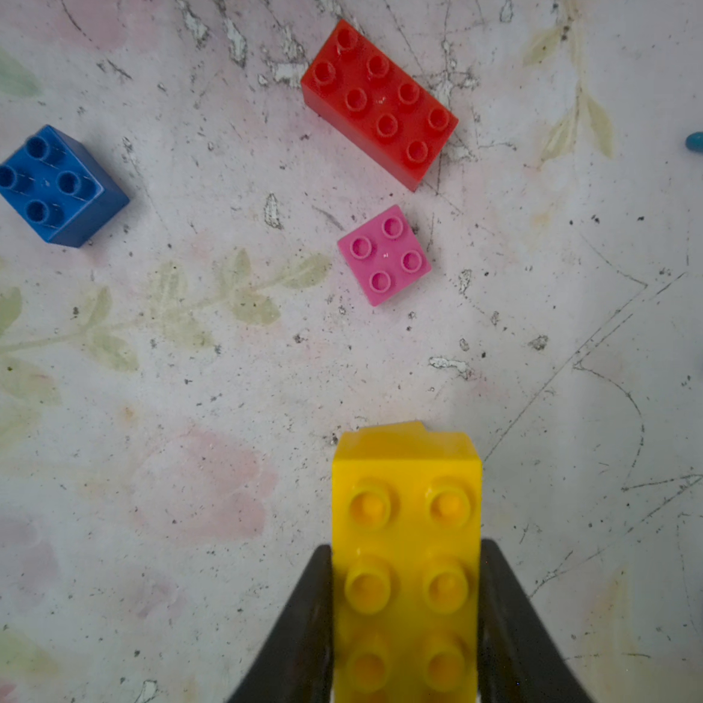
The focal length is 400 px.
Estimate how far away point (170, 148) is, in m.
0.184
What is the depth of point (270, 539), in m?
0.203
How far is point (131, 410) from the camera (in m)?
0.190
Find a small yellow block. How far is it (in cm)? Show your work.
Pixel: (406, 472)
Opposite edges: (332, 563), (478, 564)
Size in the image = √((478 - 332)² + (564 - 563)²) = 146 px
Actual size ≈ 3.1 cm
Distance = focal length · actual size / size in the image = 400 · 3.1 / 146 = 8.5 cm
